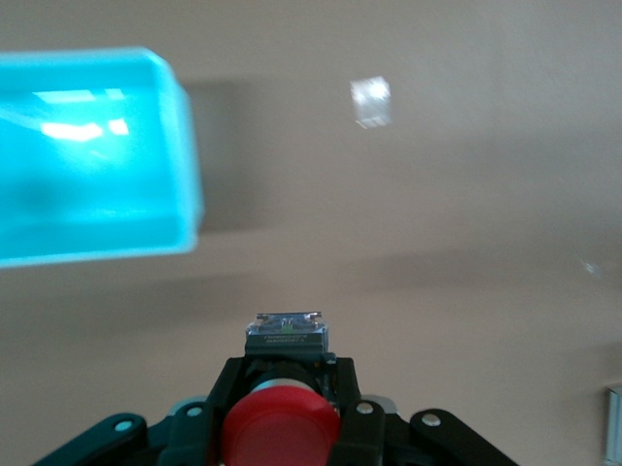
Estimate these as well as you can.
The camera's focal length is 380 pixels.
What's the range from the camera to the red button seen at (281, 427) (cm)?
11.4
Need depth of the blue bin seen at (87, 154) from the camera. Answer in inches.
10.5
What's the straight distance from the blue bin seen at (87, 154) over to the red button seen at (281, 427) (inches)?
9.6
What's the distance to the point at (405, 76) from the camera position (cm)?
27.5
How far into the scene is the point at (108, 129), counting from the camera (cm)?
26.2
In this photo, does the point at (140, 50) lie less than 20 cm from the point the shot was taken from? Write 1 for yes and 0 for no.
0
